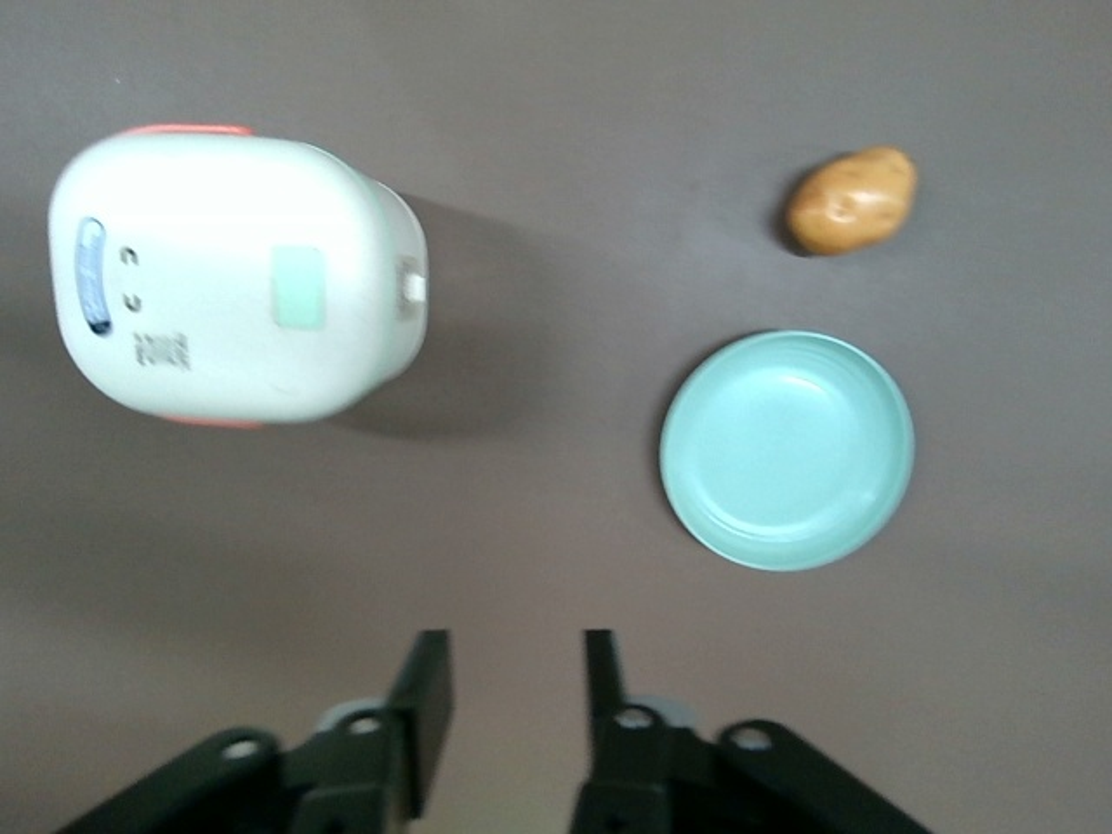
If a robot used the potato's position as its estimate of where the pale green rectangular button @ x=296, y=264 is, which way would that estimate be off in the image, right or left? Right
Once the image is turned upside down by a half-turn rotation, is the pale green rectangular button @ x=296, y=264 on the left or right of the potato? Right
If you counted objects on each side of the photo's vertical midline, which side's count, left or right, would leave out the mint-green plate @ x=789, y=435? Left
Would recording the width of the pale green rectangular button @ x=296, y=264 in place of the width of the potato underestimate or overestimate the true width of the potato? Underestimate
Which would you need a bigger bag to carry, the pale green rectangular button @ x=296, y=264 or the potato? The potato
